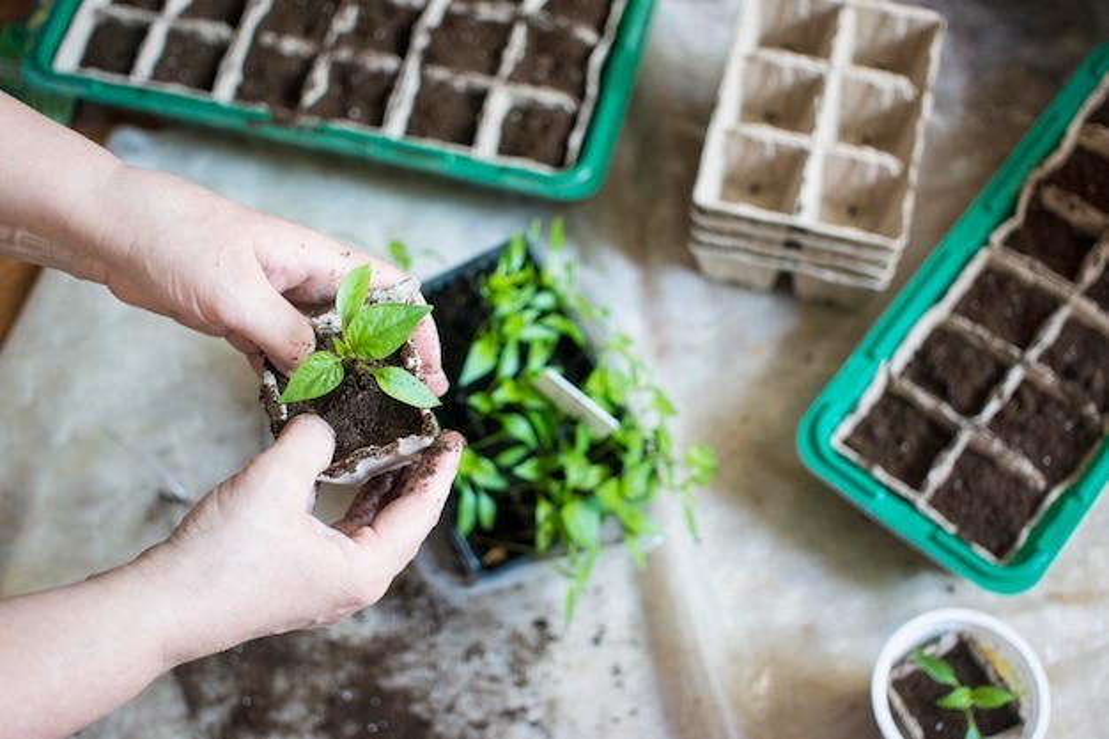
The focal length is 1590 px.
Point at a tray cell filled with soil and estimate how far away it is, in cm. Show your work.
Location: (989, 502)
Edges: (945, 479), (1028, 523)
Span in the image = sqrt((1028 - 945)**2 + (523 - 479)**2) = 94 px
Physical span ~ 4.6 cm
Distance = focal length * physical span / span in the image = 1590 * 4.6 / 94 = 77.8 cm
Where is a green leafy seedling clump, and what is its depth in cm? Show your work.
Location: (544, 429)
Edges: (505, 248), (640, 564)
Span in the image = sqrt((640 - 505)**2 + (564 - 248)**2) = 344 px
Physical span ~ 16.8 cm
Distance = focal length * physical span / span in the image = 1590 * 16.8 / 344 = 77.7 cm
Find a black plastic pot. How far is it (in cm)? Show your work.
Location: (465, 420)
Edges: (468, 261), (504, 569)
Span in the image = sqrt((504 - 468)**2 + (569 - 261)**2) = 310 px
Physical span ~ 15.8 cm
Distance = focal length * physical span / span in the image = 1590 * 15.8 / 310 = 81.0 cm
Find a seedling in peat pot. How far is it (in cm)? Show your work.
Location: (364, 348)
Edges: (282, 401), (429, 305)
Span in the image = sqrt((429 - 282)**2 + (401 - 305)**2) = 176 px
Physical span ~ 6.7 cm
Distance = focal length * physical span / span in the image = 1590 * 6.7 / 176 = 60.5 cm
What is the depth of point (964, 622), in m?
0.738
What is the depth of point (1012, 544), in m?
0.757
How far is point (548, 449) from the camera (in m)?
0.783
